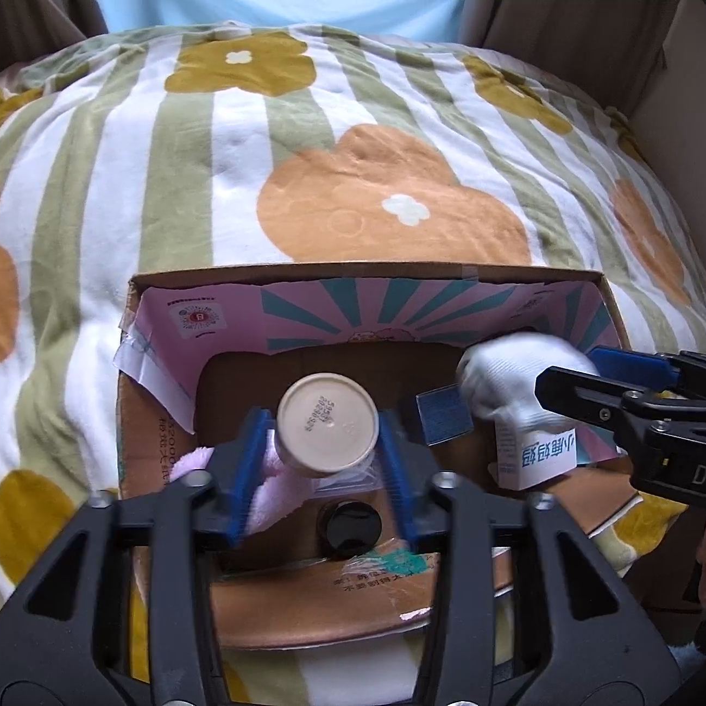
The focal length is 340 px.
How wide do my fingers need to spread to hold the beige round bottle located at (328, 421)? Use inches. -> approximately 1.3 in
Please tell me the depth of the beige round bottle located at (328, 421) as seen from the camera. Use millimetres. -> approximately 103 mm
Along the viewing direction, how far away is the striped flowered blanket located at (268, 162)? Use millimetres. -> approximately 325 mm
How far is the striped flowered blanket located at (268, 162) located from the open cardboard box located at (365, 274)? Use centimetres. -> approximately 23.7 cm
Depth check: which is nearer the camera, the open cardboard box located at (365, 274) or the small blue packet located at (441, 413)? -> the open cardboard box
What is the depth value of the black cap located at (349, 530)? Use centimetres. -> approximately 17.9 cm
